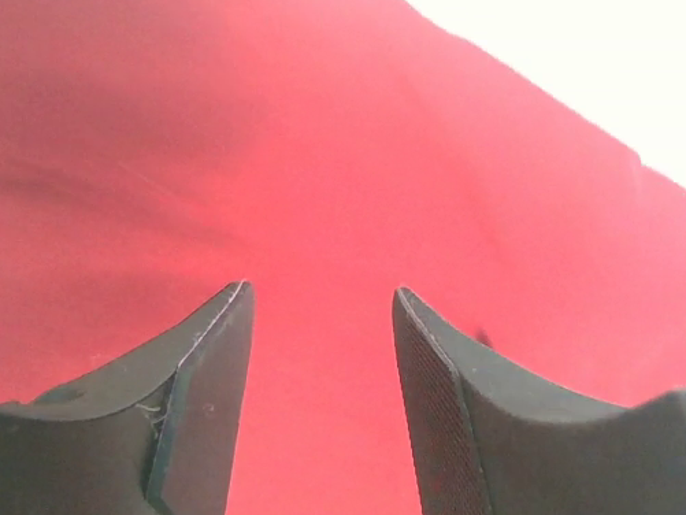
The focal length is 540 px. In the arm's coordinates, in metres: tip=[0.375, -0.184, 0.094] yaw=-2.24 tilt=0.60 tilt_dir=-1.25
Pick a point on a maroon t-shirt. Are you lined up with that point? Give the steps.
Maroon t-shirt: pixel (162, 102)
Spot straight below the gripper: (253, 207)
Error right in the picture ≈ -0.031 m
Error up in the picture ≈ 0.043 m
Picture right, in the arm's axes = (cos(yaw), sin(yaw)) = (cos(-2.24), sin(-2.24)) = (-0.620, -0.784)
Picture up, in the arm's axes = (-sin(yaw), cos(yaw)) = (0.784, -0.620)
Move = error right · picture right + error up · picture up = -0.031 · (-0.620, -0.784) + 0.043 · (0.784, -0.620) = (0.053, -0.002) m
New position = tip + move = (0.375, -0.184) + (0.053, -0.002) = (0.428, -0.186) m
Length of the move = √(0.053² + (-0.002)²) = 0.053 m
Lined up (within 0.02 m)? 0.053 ≥ 0.02, so no
